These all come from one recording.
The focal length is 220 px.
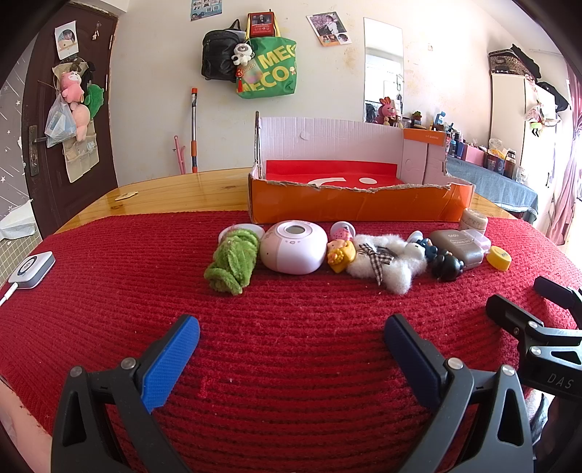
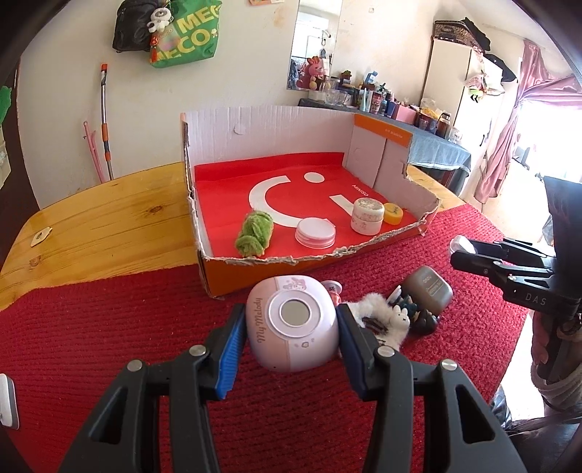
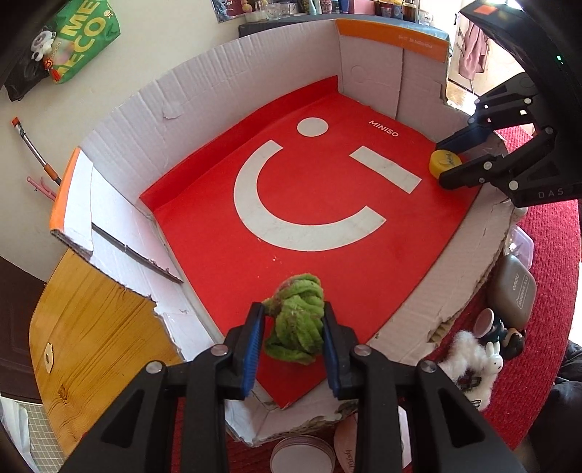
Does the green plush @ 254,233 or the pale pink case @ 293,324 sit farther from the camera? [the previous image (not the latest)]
The green plush.

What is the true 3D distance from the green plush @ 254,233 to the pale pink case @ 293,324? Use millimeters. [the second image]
98 mm.

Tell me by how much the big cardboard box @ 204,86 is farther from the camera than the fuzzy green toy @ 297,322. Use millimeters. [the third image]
46 mm.

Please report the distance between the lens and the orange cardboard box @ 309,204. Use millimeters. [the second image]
276 mm.

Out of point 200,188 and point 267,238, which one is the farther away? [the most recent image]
Point 200,188.

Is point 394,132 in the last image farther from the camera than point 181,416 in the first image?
Yep.

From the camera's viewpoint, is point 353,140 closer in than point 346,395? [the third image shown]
Nope.

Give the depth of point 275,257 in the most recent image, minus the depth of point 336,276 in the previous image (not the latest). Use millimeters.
-48 mm.

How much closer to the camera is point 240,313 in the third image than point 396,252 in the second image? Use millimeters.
93 mm.

